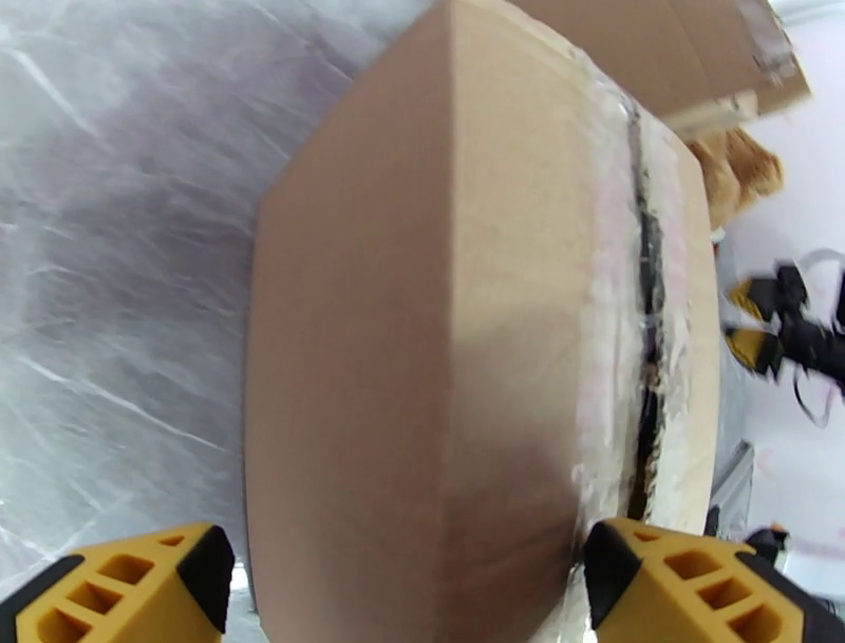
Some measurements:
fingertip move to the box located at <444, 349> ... 3 mm to the right, then 44 mm up, then 12 mm forward.
